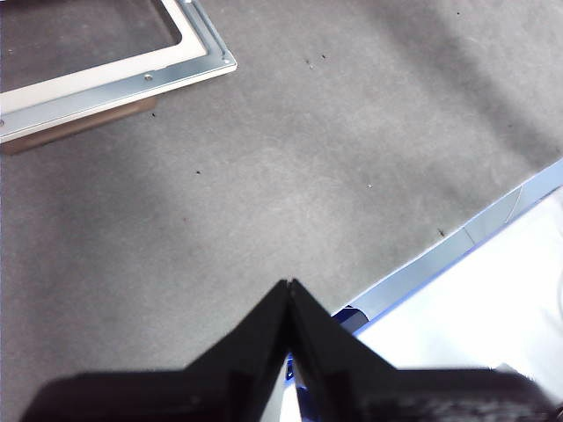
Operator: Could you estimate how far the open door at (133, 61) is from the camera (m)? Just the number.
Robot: 0.361
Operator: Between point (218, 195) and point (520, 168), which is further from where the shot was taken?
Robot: point (520, 168)
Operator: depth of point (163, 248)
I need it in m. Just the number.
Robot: 0.354
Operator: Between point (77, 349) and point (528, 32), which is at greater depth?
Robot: point (528, 32)
